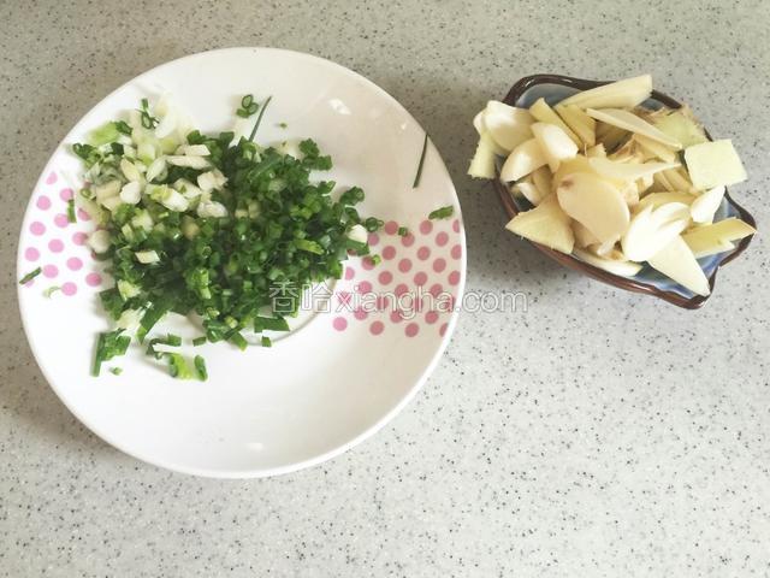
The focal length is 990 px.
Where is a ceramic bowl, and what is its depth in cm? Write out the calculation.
Pixel: (647, 272)
Endpoints: (517, 82), (703, 301)
Size in pixels = sqrt((703 - 517)^2 + (301 - 82)^2) = 287 px
Real size: about 12.4 cm
Distance = focal length * real size / size in pixels = 990 * 12.4 / 287 = 42.8 cm
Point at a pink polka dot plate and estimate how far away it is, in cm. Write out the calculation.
Pixel: (336, 319)
Endpoints: (87, 424), (430, 146)
Size in pixels = sqrt((430 - 87)^2 + (424 - 146)^2) = 442 px
Real size: about 19.9 cm
Distance = focal length * real size / size in pixels = 990 * 19.9 / 442 = 44.6 cm
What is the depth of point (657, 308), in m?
0.470
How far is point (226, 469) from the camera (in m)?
0.420
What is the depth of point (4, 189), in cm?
48.0
